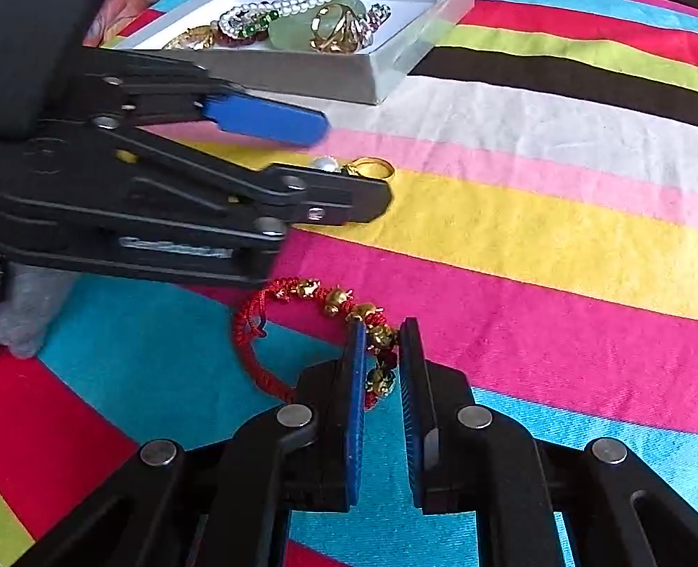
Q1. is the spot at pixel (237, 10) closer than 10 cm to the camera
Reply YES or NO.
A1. NO.

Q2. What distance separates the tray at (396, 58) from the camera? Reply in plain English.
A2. That's 21.7 cm.

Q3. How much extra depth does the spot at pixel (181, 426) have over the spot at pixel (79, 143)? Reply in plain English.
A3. 4.8 cm.

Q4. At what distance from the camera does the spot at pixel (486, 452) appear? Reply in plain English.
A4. It's about 6.8 cm away.

